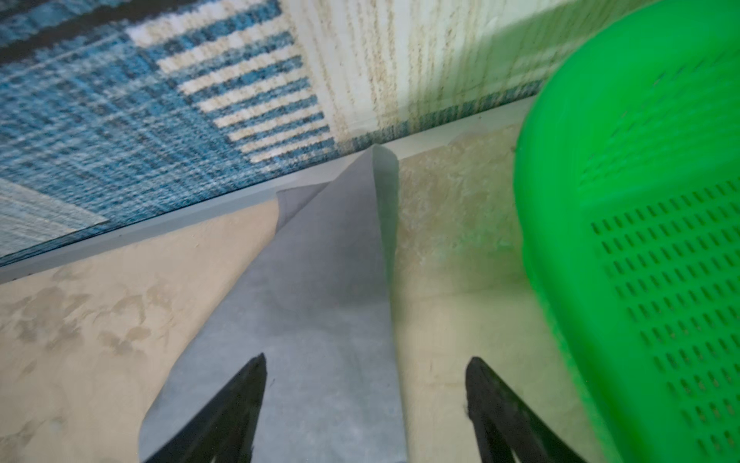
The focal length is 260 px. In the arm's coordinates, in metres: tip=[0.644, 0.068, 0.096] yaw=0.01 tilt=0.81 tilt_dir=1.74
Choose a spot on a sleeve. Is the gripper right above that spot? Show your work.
Sleeve: at (320, 300)
Spot straight below the gripper: (381, 356)
Offset right in the image ≈ -0.040 m
Offset up in the image ≈ 0.031 m
Image right, in the arm's axes = (cos(yaw), sin(yaw)) = (cos(0.01), sin(0.01)) = (1.000, 0.010)
Image up, in the arm's axes = (-sin(yaw), cos(yaw)) = (-0.010, 1.000)
Move = offset right × image right + offset up × image up = -0.040 × (1.000, 0.010) + 0.031 × (-0.010, 1.000) = (-0.040, 0.031) m
Target = tip + move = (0.644, 0.068) + (-0.040, 0.031) = (0.604, 0.099) m
Length of the move = √((-0.040)² + 0.031²) = 0.051 m
Lined up (within 0.02 m)? 0.051 ≥ 0.02, so no
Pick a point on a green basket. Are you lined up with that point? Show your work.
Green basket: at (641, 201)
Spot straight below the gripper: (381, 356)
Offset right in the image ≈ 0.159 m
Offset up in the image ≈ 0.081 m
Image right, in the arm's axes = (cos(yaw), sin(yaw)) = (cos(0.01), sin(0.01)) = (1.000, 0.010)
Image up, in the arm's axes = (-sin(yaw), cos(yaw)) = (-0.010, 1.000)
Move = offset right × image right + offset up × image up = 0.159 × (1.000, 0.010) + 0.081 × (-0.010, 1.000) = (0.158, 0.083) m
Target = tip + move = (0.644, 0.068) + (0.158, 0.083) = (0.802, 0.151) m
Length of the move = √(0.158² + 0.083²) = 0.178 m
Lined up (within 0.02 m)? 0.178 ≥ 0.02, so no
